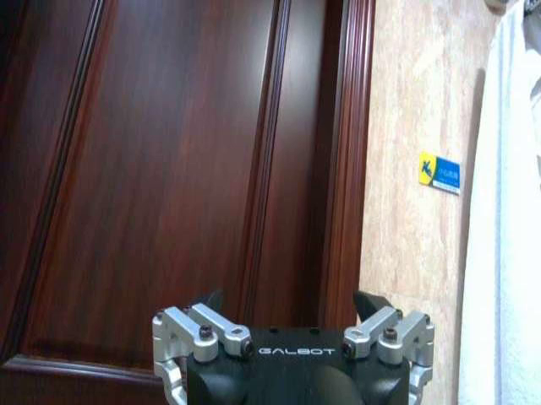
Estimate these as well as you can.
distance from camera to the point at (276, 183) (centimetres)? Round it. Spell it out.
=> Sixty-seven centimetres
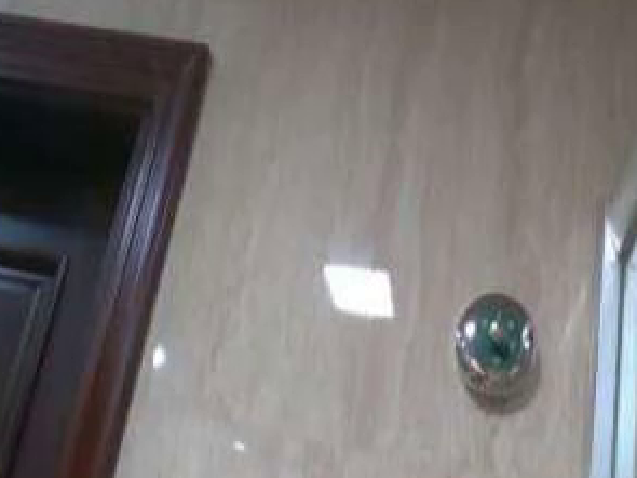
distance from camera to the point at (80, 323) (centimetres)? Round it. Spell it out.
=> Ninety-eight centimetres
